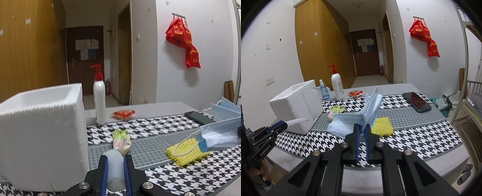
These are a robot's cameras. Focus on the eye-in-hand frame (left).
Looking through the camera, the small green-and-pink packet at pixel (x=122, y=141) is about 31 cm away.
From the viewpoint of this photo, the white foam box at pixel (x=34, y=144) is 16 cm away.
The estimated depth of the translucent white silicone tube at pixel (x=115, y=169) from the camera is 10 cm.
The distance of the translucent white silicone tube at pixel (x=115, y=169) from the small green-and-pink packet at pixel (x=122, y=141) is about 21 cm.
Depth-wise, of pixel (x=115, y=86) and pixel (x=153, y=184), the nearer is pixel (x=153, y=184).
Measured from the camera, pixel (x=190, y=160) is 26 cm away.
